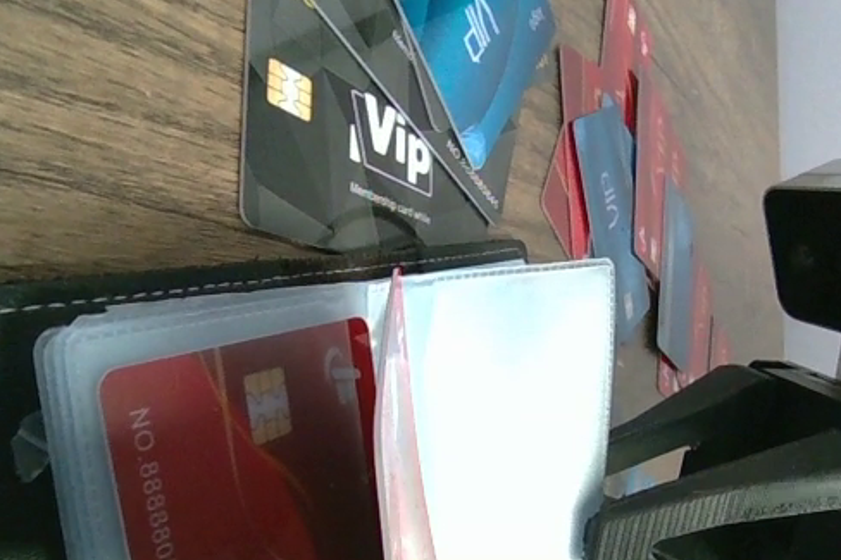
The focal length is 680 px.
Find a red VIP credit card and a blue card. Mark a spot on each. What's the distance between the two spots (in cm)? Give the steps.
Red VIP credit card: pixel (238, 450), depth ~ 9.6 cm
Blue card: pixel (598, 133), depth ~ 24.7 cm
Difference across the image ~ 13.9 cm
Depth difference = 24.7 - 9.6 = 15.1 cm
Straight-line distance = sqrt(difference across the image**2 + depth difference**2) = sqrt(13.9**2 + 15.1**2) = 20.5 cm
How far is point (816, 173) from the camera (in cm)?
18.7
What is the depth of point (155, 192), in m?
0.10
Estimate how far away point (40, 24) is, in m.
0.09
